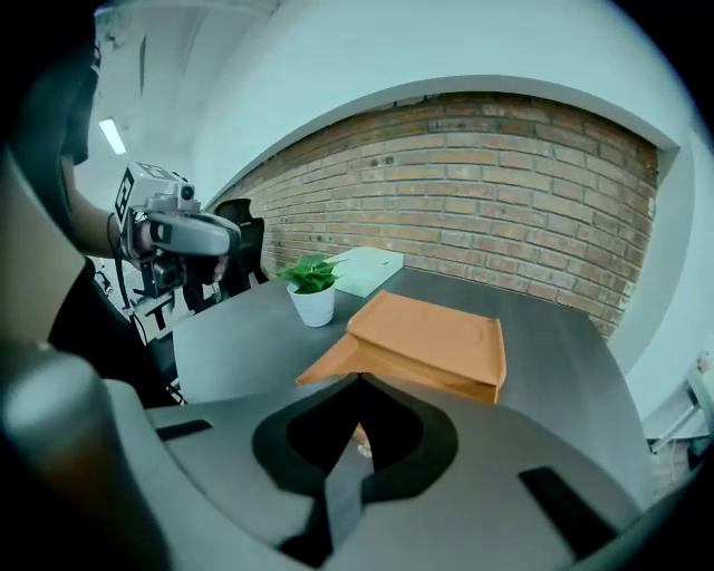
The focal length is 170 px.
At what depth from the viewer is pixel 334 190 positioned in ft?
2.65

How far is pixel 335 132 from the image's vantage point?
25.82 inches

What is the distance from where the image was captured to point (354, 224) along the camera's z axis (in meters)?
0.82

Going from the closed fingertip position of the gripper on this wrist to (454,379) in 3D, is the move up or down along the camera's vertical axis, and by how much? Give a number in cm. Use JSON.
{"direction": "down", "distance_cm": 8.5}

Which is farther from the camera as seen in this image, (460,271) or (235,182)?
(235,182)

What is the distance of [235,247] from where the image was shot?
0.471 feet

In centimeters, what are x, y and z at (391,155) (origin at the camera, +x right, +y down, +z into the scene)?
(13.9, -54.0, 57.8)

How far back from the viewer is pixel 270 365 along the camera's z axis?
0.30 metres

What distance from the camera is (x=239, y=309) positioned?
1.566ft

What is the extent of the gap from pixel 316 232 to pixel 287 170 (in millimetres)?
496

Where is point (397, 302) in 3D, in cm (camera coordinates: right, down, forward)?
(8.5, 3.2, 34.5)

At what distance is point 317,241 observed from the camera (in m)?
1.02

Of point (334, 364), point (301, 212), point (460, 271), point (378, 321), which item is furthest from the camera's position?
point (301, 212)

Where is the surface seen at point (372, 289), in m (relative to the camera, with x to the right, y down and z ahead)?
(0.050, 0.007, 0.554)

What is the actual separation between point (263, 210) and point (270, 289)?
3.524ft

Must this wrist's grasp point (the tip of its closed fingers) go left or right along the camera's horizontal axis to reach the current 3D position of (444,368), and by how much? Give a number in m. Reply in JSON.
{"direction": "right", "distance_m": 0.127}

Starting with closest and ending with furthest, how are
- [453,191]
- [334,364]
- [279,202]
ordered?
[334,364] → [453,191] → [279,202]

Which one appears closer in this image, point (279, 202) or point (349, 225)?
point (349, 225)

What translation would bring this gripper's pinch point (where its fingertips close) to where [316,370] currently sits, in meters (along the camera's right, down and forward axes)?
(-0.054, 0.073, 0.128)

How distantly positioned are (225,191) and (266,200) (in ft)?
3.68

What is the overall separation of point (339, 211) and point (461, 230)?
59.0 centimetres

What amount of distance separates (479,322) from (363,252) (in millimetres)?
561

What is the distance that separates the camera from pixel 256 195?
128.0cm

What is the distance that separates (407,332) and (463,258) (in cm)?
48.5

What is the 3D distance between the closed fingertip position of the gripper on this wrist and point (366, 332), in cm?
17.4

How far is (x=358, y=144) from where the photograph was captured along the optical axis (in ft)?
2.06

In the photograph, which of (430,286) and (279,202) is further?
(279,202)
